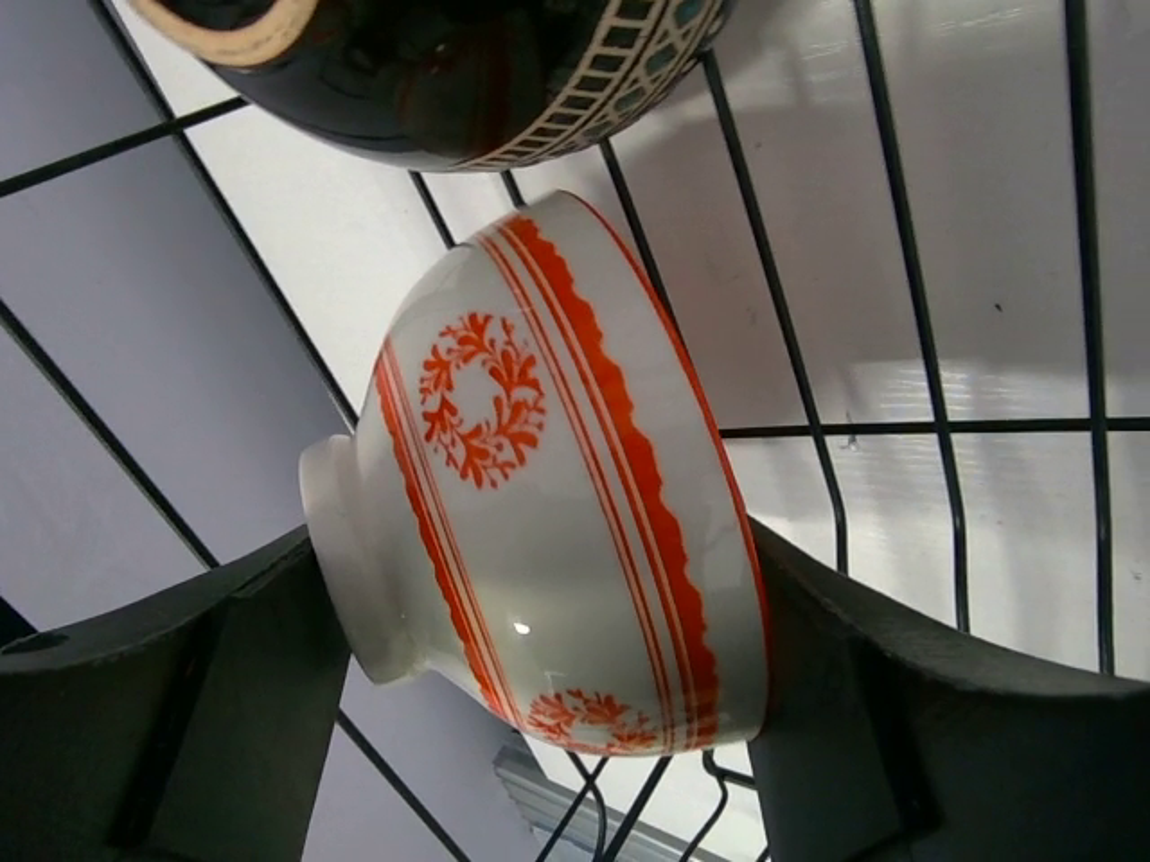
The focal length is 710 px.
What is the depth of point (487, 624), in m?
0.094
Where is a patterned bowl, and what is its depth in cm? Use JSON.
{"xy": [529, 525], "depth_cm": 8.8}
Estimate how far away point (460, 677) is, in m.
0.105
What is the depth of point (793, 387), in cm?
17.8
